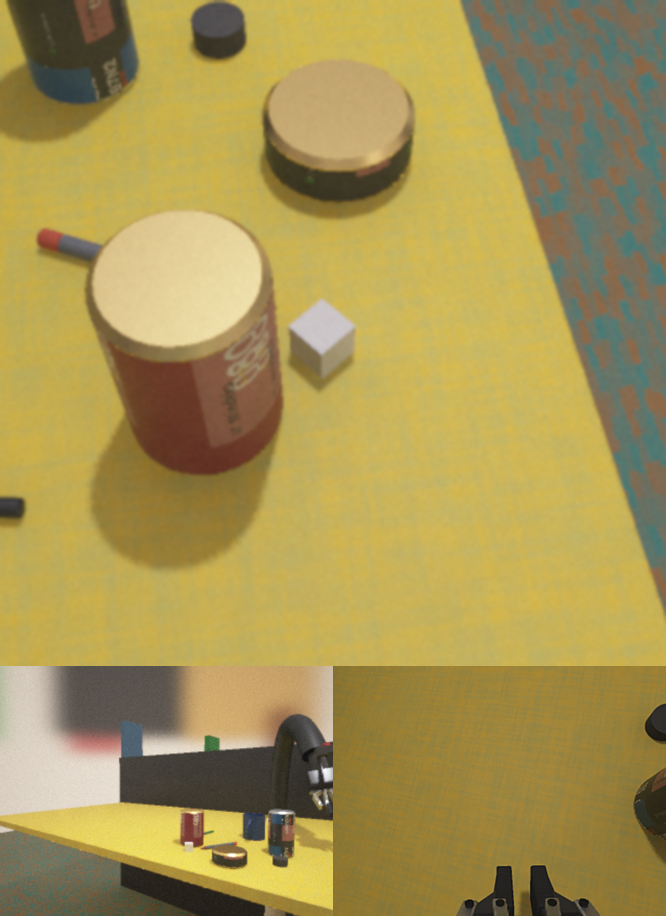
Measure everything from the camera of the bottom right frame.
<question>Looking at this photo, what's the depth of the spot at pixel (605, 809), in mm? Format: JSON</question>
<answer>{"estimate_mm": 257}</answer>
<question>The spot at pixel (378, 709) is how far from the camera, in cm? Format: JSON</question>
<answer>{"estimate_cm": 34.4}</answer>
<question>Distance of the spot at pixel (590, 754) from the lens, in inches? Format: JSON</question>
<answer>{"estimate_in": 10.7}</answer>
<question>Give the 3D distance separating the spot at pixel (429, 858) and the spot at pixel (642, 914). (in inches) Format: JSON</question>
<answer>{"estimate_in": 8.7}</answer>
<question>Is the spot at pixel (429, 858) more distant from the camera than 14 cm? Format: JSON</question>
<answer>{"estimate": true}</answer>
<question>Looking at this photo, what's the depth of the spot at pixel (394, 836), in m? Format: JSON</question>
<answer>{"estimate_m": 0.297}</answer>
